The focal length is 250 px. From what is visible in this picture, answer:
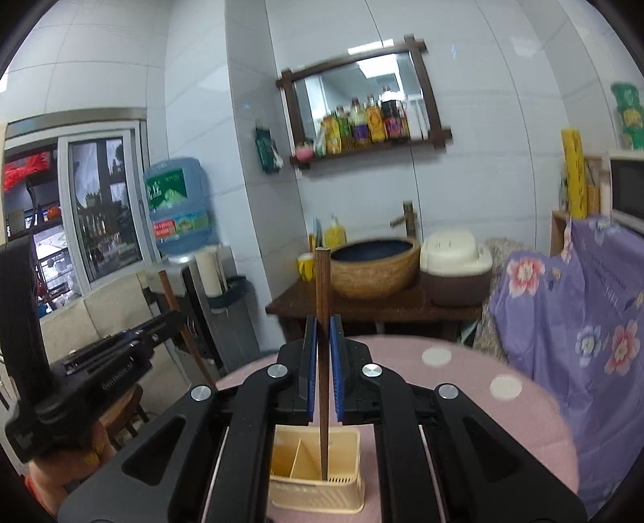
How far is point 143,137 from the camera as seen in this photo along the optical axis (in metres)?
0.876

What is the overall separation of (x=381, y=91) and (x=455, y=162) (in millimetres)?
470

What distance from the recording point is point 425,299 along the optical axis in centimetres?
76.1

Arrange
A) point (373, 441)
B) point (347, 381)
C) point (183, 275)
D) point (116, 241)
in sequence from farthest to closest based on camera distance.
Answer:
point (116, 241), point (183, 275), point (373, 441), point (347, 381)

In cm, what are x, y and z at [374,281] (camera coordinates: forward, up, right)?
(78.6, -6.8, 16.6)

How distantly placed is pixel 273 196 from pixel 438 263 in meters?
0.742

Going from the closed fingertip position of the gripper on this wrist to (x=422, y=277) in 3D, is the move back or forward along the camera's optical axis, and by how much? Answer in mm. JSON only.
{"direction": "forward", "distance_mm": 577}

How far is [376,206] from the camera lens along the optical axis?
112.3 centimetres

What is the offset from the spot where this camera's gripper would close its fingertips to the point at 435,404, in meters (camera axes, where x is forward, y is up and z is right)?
(-0.068, -0.008, 0.034)

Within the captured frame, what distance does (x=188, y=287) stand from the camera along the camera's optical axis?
0.804 meters

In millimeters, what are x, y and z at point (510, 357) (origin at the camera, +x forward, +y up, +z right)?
(531, -288, 552)

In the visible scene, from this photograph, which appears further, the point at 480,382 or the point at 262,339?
the point at 262,339

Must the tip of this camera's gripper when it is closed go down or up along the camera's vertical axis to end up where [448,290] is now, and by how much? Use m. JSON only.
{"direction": "down", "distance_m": 0.051}

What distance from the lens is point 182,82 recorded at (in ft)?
2.818

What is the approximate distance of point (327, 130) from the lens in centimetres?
101.1

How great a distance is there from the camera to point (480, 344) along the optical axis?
63.6 centimetres

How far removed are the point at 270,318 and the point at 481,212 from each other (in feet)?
3.470

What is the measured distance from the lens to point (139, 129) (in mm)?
846

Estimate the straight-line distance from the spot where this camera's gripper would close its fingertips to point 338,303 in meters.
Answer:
0.757

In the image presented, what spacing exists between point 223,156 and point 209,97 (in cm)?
30.3

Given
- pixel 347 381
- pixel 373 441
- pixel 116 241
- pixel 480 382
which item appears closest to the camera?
pixel 347 381

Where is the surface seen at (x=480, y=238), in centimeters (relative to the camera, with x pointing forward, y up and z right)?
(96.9, 9.7, 72.6)

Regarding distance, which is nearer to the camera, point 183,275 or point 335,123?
point 183,275

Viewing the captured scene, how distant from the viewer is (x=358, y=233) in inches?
47.25

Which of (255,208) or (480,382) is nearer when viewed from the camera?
(480,382)

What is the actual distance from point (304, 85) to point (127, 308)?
53.82 inches

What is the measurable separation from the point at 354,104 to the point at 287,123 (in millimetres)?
387
